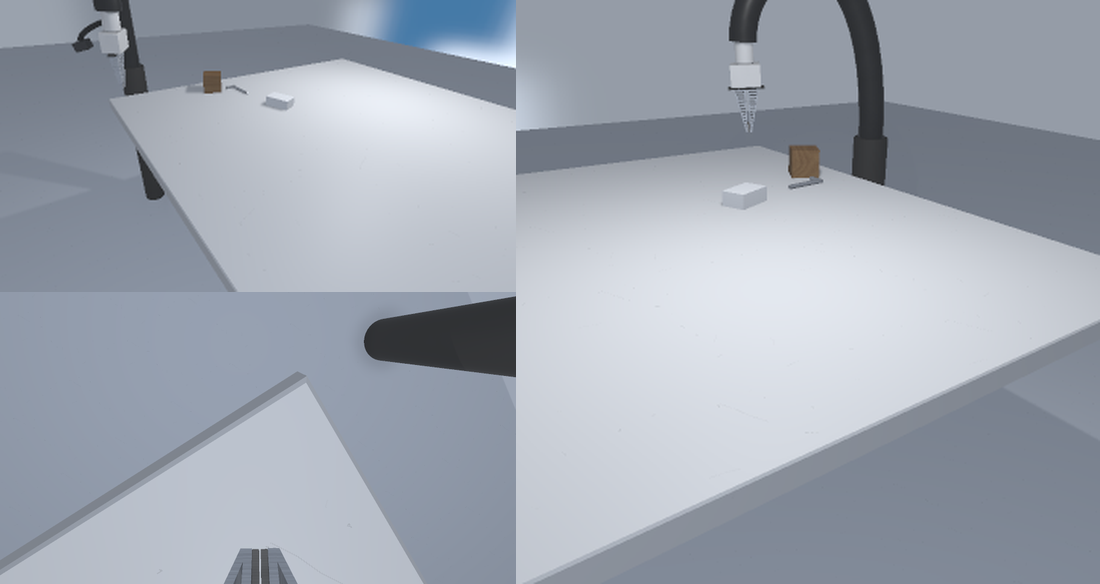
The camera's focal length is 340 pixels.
1. Distance to the point at column 62, row 491 exceeds distance to the point at column 81, row 516 by how much?
64.4 cm
2. Distance to the point at column 39, row 312 exceeds distance to the point at column 140, row 509 by how much?
54.1 cm
3. Distance to the point at column 308, row 363 exceeds distance to the point at column 284, row 436 by how much?
60.4 cm
4. Along the viewing direction, how far away is the point at column 374, row 309?
73.7 cm
